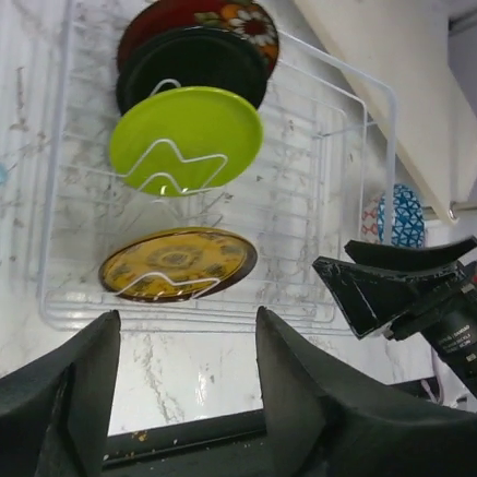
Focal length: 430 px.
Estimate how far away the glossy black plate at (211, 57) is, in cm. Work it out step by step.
Actual size ≈ 13.3 cm
Edge pixels: (121, 71), (265, 65)
Size in the image = sqrt((265 - 121)^2 + (71 - 65)^2) = 144 px
Depth = focal length * actual size / size in the image = 430 * 13.3 / 144 = 39.7 cm
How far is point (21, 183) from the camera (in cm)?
40.6
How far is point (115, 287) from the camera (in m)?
0.415
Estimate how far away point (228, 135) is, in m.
0.414
